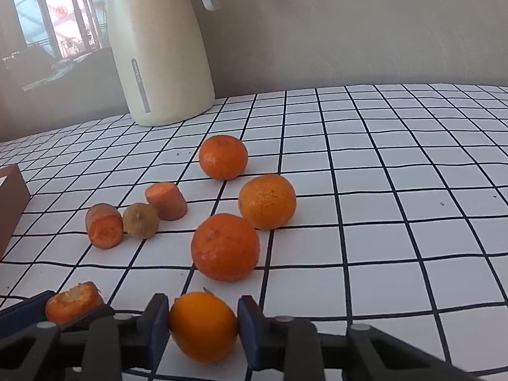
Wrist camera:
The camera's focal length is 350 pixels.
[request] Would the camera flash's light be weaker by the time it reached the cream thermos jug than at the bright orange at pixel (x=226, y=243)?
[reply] yes
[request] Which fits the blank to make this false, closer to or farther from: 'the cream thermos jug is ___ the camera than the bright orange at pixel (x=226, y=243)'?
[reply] closer to
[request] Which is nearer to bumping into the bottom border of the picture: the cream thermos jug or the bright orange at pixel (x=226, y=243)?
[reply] the bright orange
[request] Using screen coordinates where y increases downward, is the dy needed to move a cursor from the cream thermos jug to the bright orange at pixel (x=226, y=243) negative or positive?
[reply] positive
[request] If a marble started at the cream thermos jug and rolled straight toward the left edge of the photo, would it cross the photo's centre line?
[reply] no
